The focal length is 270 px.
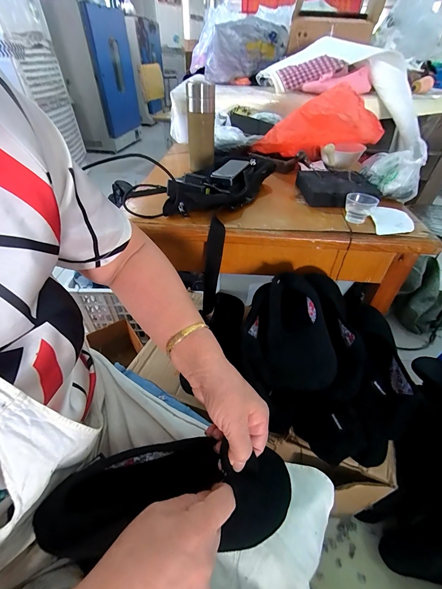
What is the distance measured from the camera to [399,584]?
55.3cm

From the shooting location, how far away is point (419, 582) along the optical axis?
551 mm

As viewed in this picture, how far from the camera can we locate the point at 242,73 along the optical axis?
1.057 m

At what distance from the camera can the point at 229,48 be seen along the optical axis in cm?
101.6

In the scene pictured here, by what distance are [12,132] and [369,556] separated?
36.15 inches

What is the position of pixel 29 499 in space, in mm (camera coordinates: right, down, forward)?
(-145, 155, 200)

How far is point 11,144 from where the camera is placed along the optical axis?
0.173 metres

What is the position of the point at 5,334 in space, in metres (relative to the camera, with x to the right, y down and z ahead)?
(-0.137, 0.026, 0.169)

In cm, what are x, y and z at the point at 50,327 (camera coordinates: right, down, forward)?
(-13.9, 2.7, 21.8)

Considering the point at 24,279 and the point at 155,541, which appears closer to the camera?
the point at 24,279

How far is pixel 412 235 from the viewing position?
0.487 meters

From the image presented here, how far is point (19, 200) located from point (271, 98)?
35.90 inches

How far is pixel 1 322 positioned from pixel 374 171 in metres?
0.677

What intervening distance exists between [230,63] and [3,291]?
127.7 cm

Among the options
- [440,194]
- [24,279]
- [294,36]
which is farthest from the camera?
[440,194]

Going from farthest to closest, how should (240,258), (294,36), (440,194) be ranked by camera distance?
(440,194)
(294,36)
(240,258)

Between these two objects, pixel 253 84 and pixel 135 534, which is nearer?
pixel 135 534

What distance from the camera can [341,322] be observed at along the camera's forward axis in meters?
0.461

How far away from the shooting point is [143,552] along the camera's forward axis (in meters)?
0.198

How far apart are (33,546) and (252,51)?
1456 mm

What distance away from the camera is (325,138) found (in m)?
0.672

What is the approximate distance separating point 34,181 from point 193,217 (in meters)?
0.352

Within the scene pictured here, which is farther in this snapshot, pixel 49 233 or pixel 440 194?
pixel 440 194
